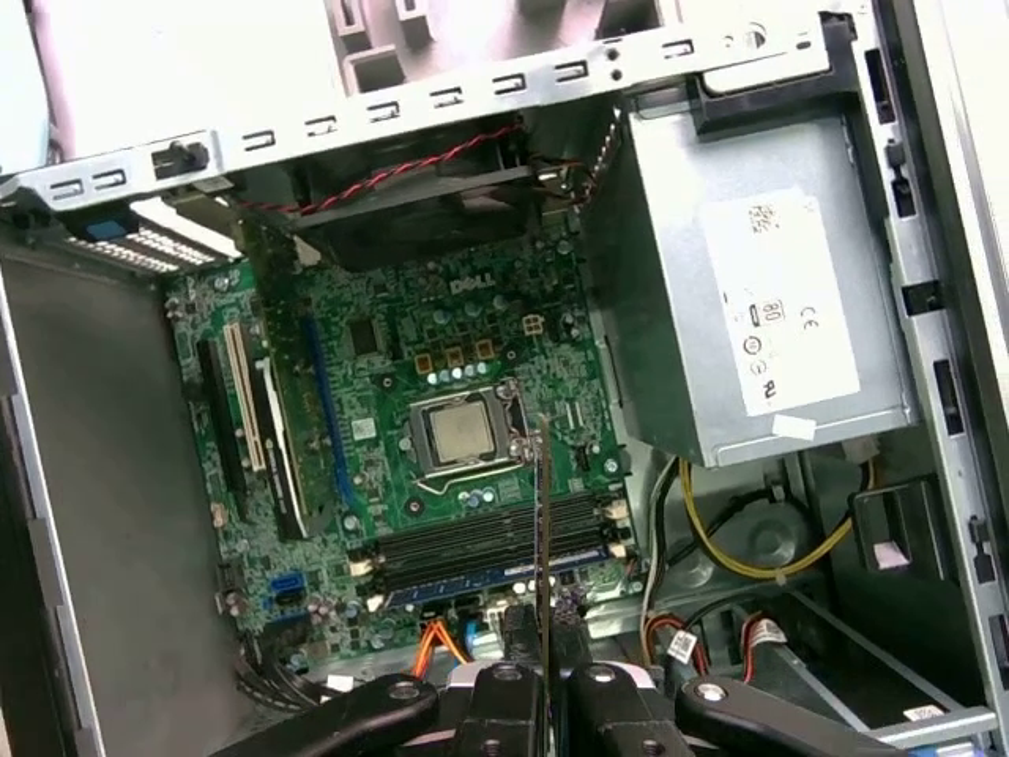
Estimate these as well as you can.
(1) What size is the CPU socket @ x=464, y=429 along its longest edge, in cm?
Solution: 6.5 cm
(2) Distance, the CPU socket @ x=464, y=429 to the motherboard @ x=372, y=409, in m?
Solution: 0.056 m
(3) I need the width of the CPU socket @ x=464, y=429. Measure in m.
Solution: 0.046 m
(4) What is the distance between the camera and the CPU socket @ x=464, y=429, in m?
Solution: 0.363 m
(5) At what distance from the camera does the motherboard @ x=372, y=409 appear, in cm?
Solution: 36.9 cm
